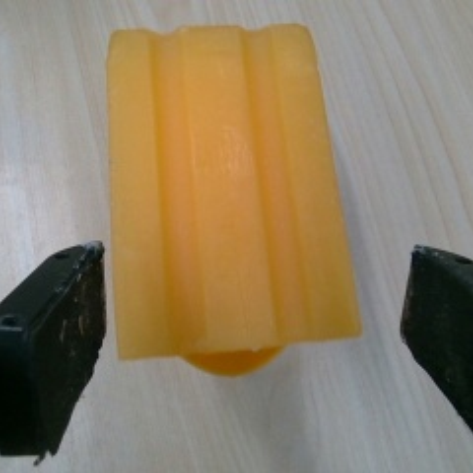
At its longest, the yellow-orange block at (235, 278) measures roughly 11.7 cm.
For the yellow-orange block at (235, 278), the width is 6.9 cm.
The camera is separated from the yellow-orange block at (235, 278) by 12.5 cm.
